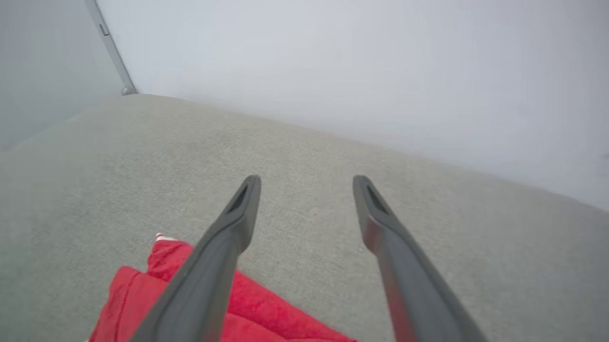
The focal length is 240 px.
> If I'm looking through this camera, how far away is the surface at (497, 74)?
about 426mm
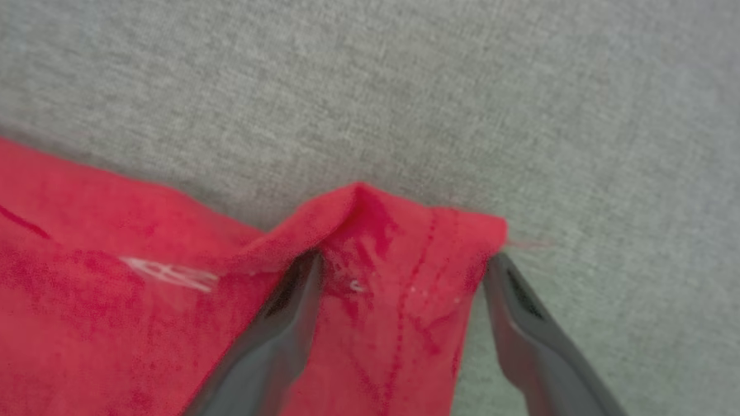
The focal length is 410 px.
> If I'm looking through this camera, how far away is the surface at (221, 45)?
about 96mm
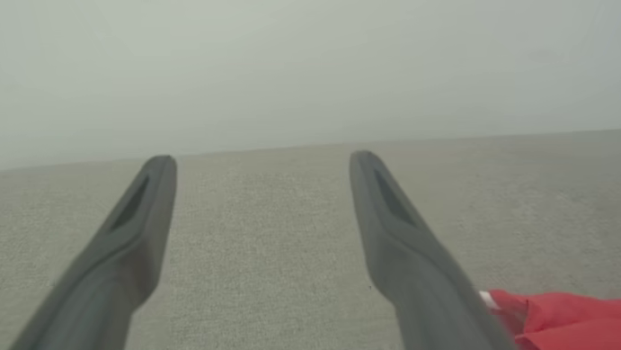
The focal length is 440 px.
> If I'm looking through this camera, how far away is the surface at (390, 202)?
about 89mm
